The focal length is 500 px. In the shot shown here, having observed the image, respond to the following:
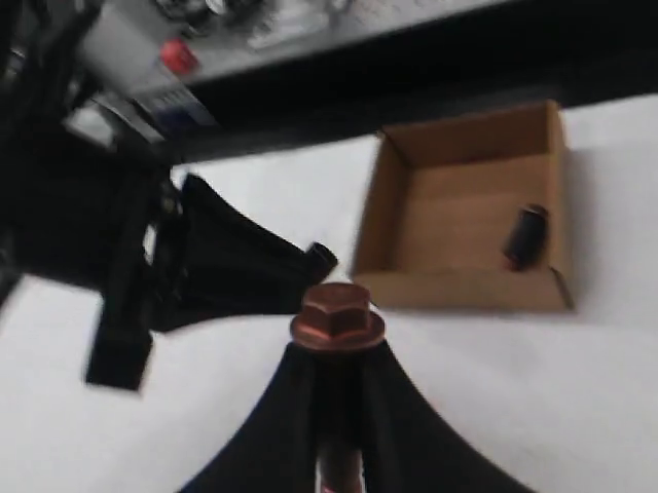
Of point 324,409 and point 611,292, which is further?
point 611,292

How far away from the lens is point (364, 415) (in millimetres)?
96

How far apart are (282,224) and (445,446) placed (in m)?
0.382

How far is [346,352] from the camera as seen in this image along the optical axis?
9.9cm

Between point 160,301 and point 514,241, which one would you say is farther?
point 514,241

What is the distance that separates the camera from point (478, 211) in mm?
381

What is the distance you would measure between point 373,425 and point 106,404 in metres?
0.400

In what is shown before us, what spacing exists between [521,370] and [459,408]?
1.75 inches

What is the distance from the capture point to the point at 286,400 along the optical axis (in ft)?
0.293

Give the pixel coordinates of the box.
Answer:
(463, 289)

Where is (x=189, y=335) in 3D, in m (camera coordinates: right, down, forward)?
(-0.121, 0.092, 0.421)

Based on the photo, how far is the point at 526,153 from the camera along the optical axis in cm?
39.6

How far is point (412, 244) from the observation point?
1.271ft

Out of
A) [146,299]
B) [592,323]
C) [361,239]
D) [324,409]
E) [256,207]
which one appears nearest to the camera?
[324,409]

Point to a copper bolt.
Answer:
(337, 312)

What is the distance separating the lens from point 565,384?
0.968ft

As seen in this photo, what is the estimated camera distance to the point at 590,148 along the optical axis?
376mm

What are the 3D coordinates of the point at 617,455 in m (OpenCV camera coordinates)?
(0.148, 0.121, 0.267)

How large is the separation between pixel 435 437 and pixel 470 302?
0.272m
